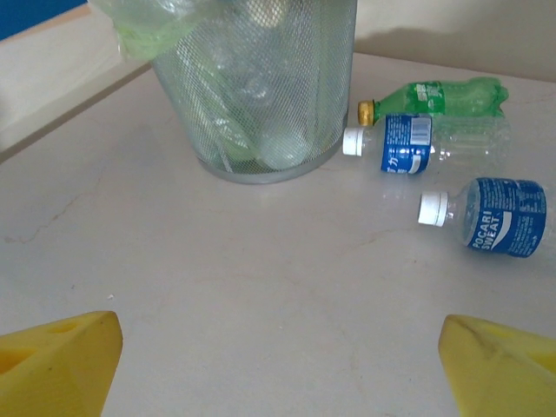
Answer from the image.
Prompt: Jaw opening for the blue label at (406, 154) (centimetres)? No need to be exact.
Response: approximately 4 cm

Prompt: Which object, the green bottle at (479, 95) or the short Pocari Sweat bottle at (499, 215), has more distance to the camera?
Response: the green bottle

